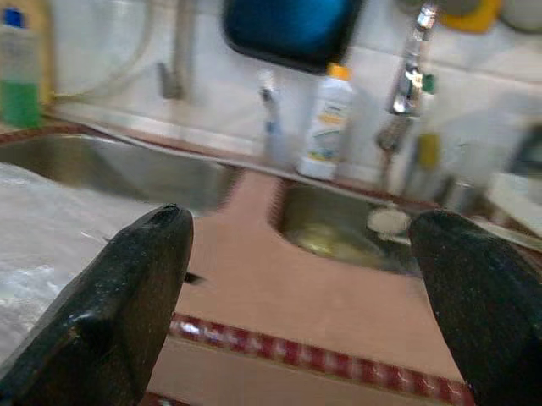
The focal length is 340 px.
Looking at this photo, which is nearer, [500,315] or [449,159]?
[500,315]

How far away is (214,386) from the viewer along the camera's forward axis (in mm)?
259

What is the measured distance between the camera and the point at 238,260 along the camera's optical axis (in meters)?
0.355

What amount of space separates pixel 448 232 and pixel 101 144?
29.92 inches

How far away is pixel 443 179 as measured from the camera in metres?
0.698

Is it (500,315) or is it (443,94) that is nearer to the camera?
(500,315)

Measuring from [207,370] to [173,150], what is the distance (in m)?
0.524

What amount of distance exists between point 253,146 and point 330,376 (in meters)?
0.590

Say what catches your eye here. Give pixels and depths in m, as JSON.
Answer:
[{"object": "white bottle", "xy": [329, 123], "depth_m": 0.664}]

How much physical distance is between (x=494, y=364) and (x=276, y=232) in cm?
37.4

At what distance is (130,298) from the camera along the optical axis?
6.1cm

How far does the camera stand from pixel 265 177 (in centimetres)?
65.1

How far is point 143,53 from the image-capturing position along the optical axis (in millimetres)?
737

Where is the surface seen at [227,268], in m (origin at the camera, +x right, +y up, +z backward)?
(-0.043, -0.069, -0.338)

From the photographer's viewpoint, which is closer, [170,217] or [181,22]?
[170,217]

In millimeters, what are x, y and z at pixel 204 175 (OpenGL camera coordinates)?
(-137, 48, -706)

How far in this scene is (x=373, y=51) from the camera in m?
0.683

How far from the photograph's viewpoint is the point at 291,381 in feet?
0.817
